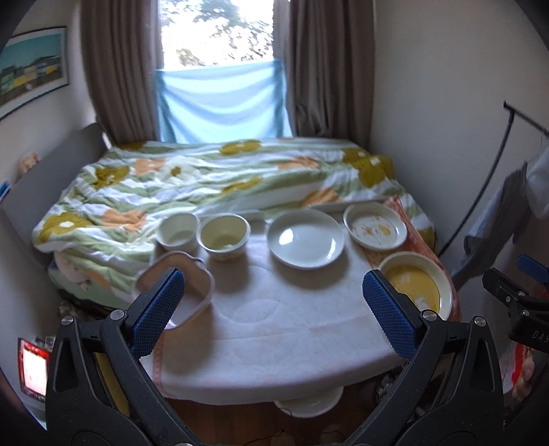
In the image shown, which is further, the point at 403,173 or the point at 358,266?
the point at 403,173

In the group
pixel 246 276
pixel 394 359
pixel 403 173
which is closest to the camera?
pixel 394 359

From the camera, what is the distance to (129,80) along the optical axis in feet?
3.324

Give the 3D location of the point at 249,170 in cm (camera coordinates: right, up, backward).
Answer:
(-12.8, 20.7, -109.2)

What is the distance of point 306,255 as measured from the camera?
0.461m

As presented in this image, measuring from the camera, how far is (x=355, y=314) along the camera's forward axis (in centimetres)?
34.4

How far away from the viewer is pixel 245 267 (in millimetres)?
440

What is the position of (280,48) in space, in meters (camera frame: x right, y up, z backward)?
(0.044, 1.173, -1.208)

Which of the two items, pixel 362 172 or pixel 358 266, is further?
pixel 362 172

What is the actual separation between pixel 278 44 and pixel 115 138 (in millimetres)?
1449

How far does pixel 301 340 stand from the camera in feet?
1.023

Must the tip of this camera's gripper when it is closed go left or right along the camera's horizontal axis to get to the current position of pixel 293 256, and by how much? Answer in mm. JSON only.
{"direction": "right", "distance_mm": 43}

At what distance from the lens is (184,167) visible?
1.100 m

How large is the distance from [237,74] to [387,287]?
164.2 cm

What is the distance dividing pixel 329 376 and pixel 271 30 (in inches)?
72.16

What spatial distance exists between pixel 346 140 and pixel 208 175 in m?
1.045

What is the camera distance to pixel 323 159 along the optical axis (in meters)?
1.183

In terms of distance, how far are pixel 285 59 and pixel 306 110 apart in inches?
16.68

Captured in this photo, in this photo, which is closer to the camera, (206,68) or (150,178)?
(150,178)

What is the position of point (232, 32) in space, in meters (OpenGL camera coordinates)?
(-0.311, 1.303, -1.120)

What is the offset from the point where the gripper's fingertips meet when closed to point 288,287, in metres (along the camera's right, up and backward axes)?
(0.027, -0.119, -0.270)

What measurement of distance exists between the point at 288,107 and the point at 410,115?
881mm

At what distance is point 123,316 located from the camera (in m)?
0.061

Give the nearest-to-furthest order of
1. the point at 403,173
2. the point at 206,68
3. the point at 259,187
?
the point at 259,187 < the point at 403,173 < the point at 206,68

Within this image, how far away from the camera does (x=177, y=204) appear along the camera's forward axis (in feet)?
2.976

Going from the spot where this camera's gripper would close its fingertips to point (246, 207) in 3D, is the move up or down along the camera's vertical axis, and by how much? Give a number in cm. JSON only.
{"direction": "up", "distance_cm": 4.7}

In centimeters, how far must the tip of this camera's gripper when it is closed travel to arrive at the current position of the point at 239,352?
26.9
